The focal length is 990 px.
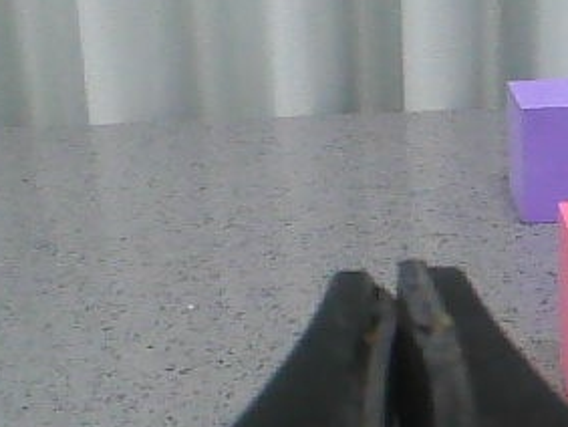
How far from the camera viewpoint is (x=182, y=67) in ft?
2.477

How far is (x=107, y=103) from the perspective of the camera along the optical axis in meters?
0.737

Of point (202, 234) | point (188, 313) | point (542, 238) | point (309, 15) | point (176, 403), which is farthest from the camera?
point (309, 15)

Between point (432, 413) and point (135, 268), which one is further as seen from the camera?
point (135, 268)

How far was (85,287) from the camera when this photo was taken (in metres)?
0.460

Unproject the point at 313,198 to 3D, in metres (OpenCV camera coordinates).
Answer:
(0.016, -0.008, 0.551)

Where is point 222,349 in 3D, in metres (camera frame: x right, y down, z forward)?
(-0.023, 0.052, 0.392)

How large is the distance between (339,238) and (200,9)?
12.40 inches

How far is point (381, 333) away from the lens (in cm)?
10.6

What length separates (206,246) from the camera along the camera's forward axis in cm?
49.6

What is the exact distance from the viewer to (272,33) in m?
0.719

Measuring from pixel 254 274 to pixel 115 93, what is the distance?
0.324 m

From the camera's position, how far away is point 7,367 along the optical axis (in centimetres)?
39.6

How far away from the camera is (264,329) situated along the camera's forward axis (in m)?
0.405

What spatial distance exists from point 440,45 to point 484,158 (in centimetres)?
13.6

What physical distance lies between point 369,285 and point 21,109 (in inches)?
27.75

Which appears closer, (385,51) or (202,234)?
(202,234)

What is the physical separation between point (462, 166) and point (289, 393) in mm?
507

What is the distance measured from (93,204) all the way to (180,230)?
0.242 ft

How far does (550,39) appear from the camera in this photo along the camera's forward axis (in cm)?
70.5

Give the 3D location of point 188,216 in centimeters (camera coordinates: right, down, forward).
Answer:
(-5.1, 0.1, 53.9)

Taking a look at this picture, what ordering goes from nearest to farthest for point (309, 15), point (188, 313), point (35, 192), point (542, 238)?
point (188, 313) < point (542, 238) < point (35, 192) < point (309, 15)

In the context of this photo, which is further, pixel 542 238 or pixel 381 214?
pixel 381 214
